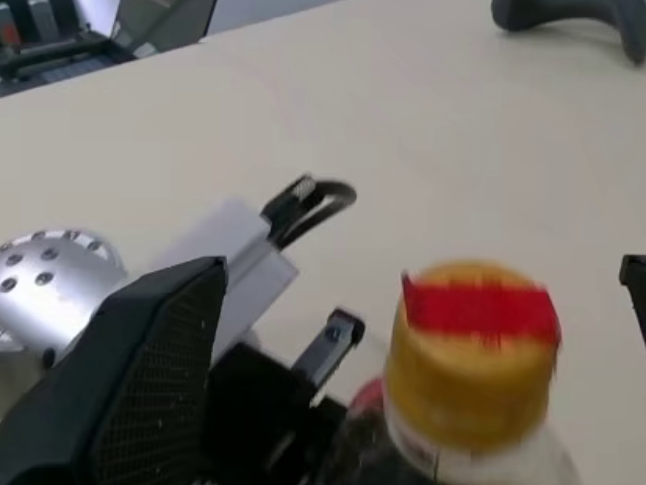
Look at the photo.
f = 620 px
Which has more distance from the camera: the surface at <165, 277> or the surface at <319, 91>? Comparing the surface at <165, 277> and the surface at <319, 91>, the more distant object is the surface at <319, 91>.
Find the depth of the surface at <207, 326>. The surface at <207, 326> sits 9.5 centimeters from the camera.
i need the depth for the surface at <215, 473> Seen from the camera, the surface at <215, 473> lies at a depth of 19.5 centimeters.
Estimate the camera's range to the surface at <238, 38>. Seen from the camera, the surface at <238, 38> lies at a depth of 69.2 centimeters.
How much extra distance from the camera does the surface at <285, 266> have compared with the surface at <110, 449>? The difference in camera distance, the surface at <285, 266> minus the surface at <110, 449>, is 10.9 centimeters.
